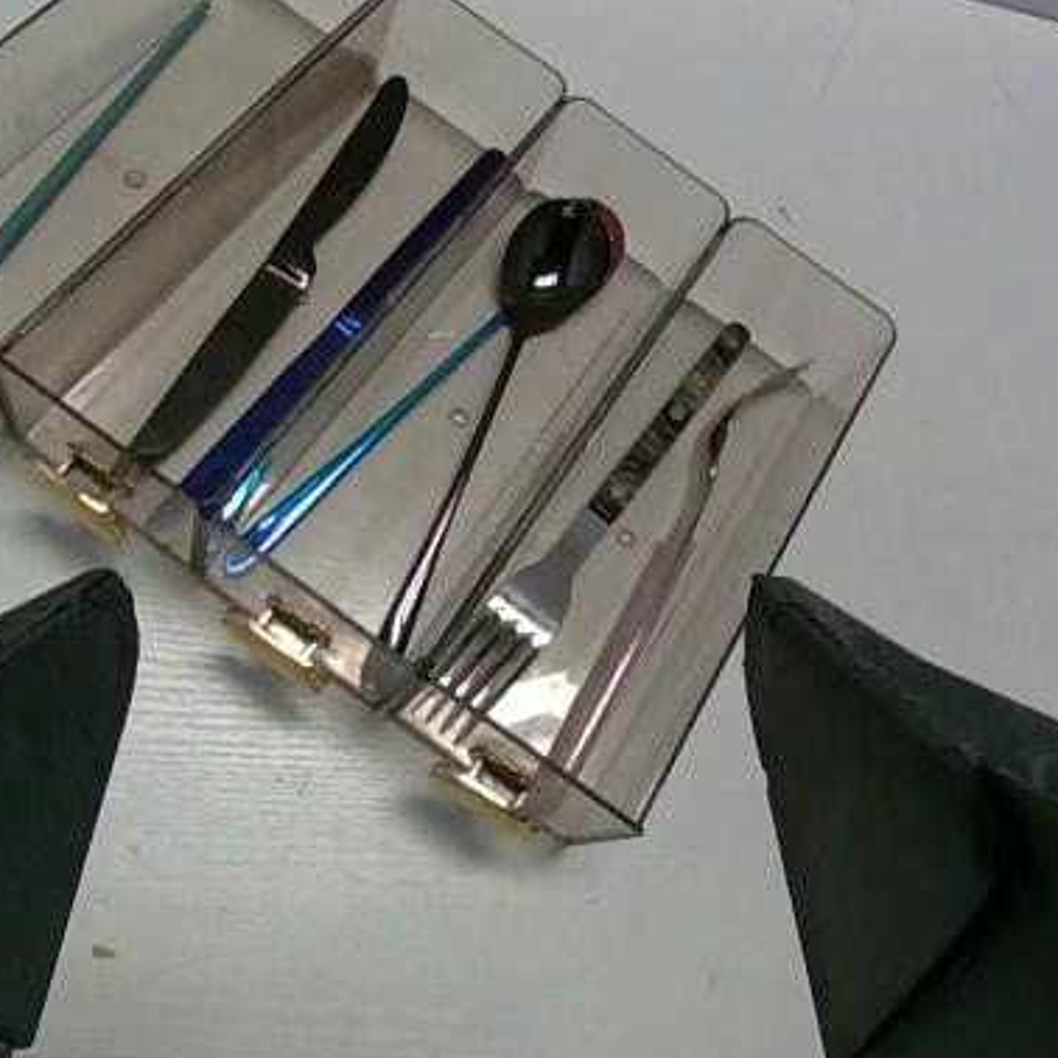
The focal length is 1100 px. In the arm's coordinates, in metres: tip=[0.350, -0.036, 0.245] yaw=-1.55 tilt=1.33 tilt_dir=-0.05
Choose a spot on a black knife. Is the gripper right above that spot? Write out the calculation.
Black knife: pixel (275, 289)
Going straight down, the gripper lands at: (257, 817)
Gap right in the picture: about -0.012 m
Gap up in the picture: about 0.193 m
Picture right, in the arm's axes = (cos(yaw), sin(yaw)) = (cos(-1.55), sin(-1.55)) = (0.021, -1.000)
Picture up, in the arm's axes = (-sin(yaw), cos(yaw)) = (1.000, 0.021)
Move = gap right * picture right + gap up * picture up = -0.012 * (0.021, -1.000) + 0.193 * (1.000, 0.021) = (0.193, 0.016) m
Goal = tip + move = (0.350, -0.036) + (0.193, 0.016) = (0.543, -0.020) m
Distance to move = sqrt(0.193^2 + 0.016^2) = 0.194 m
Lined up (within 0.02 m)? 0.194 >= 0.02, so no
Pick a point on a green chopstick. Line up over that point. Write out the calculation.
Green chopstick: pixel (37, 200)
Going straight down, the gripper lands at: (257, 817)
Gap right in the picture: about -0.103 m
Gap up in the picture: about 0.217 m
Picture right, in the arm's axes = (cos(yaw), sin(yaw)) = (cos(-1.55), sin(-1.55)) = (0.021, -1.000)
Picture up, in the arm's axes = (-sin(yaw), cos(yaw)) = (1.000, 0.021)
Move = gap right * picture right + gap up * picture up = -0.103 * (0.021, -1.000) + 0.217 * (1.000, 0.021) = (0.215, 0.108) m
Goal = tip + move = (0.350, -0.036) + (0.215, 0.108) = (0.565, 0.072) m
Distance to move = sqrt(0.215^2 + 0.108^2) = 0.241 m
Lined up already (within 0.02 m)? 0.241 >= 0.02, so no
